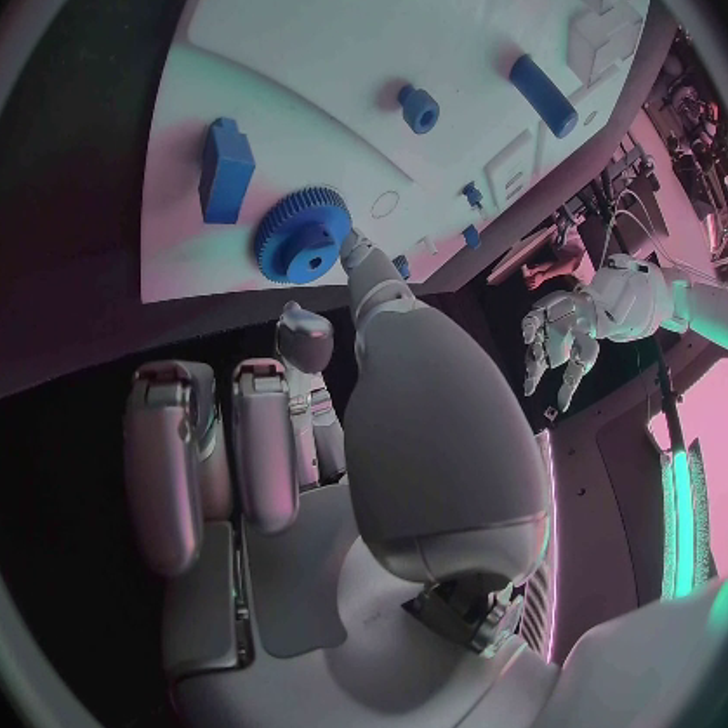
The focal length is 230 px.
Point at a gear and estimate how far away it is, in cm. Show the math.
Position in the image: (304, 233)
Endpoints: (264, 274), (341, 197)
Apparent size = √((341 - 264)² + (274 - 197)²) = 109 px
True size ≈ 5.5 cm
Distance = focal length × true size / apparent size = 230 × 5.5 / 109 = 11.6 cm
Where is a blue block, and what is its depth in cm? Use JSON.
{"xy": [223, 165], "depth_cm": 5.2}
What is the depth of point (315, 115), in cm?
7.6
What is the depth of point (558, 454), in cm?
179.1
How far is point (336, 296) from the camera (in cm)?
25.3
